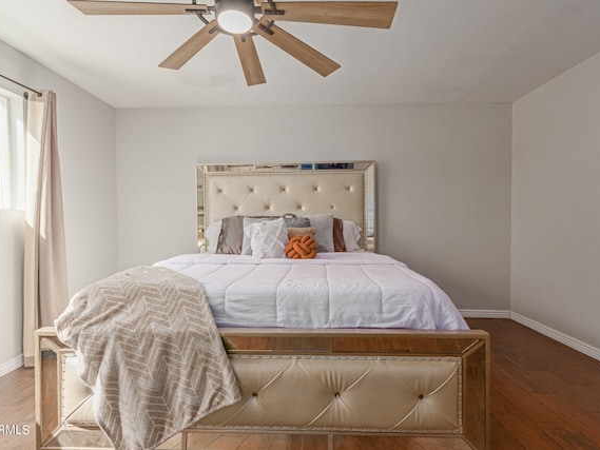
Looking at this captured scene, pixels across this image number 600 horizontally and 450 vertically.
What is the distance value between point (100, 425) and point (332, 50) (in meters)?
2.54

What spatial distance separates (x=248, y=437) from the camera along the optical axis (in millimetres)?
1634

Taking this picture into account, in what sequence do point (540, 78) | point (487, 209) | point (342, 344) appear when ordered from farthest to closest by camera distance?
point (487, 209)
point (540, 78)
point (342, 344)

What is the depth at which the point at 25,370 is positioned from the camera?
7.58 ft

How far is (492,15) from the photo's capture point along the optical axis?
202 cm

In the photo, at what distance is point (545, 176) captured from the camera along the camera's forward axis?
3.05 meters

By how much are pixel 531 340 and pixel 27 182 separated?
416 cm

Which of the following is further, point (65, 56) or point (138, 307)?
point (65, 56)

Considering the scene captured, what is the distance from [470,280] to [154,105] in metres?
3.78

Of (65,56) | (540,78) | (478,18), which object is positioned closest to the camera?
(478,18)

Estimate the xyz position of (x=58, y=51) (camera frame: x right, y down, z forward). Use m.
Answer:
(-1.74, -1.25, 2.39)

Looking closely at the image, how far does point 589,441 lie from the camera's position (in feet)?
5.24

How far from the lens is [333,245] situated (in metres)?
3.13

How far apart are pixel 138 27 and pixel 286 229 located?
68.1 inches

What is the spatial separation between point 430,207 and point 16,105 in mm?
3666

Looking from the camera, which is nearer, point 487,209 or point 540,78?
point 540,78

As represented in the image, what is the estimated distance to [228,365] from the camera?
1380 millimetres

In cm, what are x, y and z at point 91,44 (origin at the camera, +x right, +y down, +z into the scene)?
(-145, -125, 231)

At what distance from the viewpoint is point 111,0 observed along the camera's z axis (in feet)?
4.73

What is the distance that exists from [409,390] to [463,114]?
9.95ft

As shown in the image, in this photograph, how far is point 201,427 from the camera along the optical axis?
1.41 m

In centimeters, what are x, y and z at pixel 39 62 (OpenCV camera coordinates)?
(-202, -126, 257)

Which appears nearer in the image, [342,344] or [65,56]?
[342,344]
